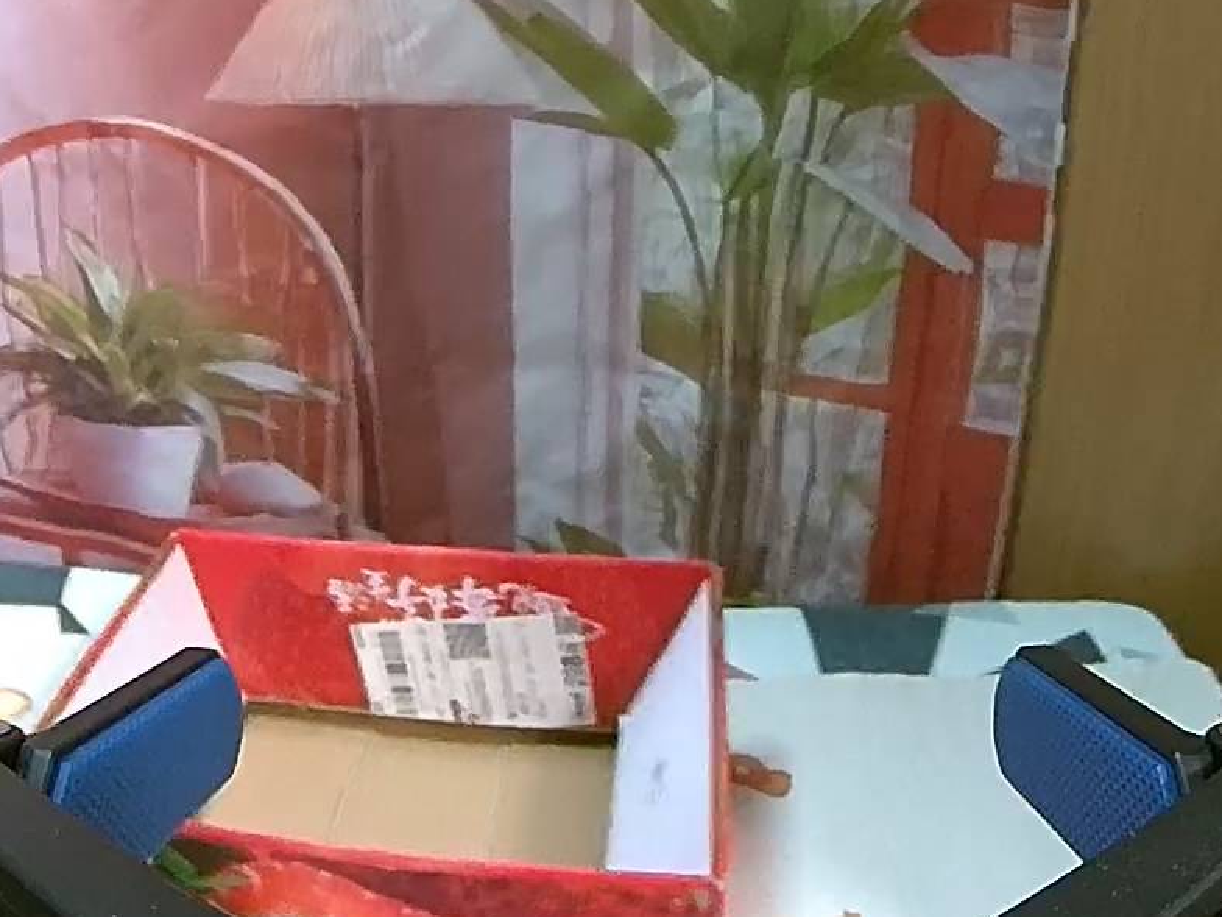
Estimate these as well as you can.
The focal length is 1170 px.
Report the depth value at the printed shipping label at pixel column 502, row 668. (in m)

approximately 0.644 meters

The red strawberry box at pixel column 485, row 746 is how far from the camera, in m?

approximately 0.656 meters

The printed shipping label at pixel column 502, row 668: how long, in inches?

approximately 5.2 inches

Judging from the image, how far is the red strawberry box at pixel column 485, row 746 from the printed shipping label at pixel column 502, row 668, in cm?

approximately 5.3 centimeters

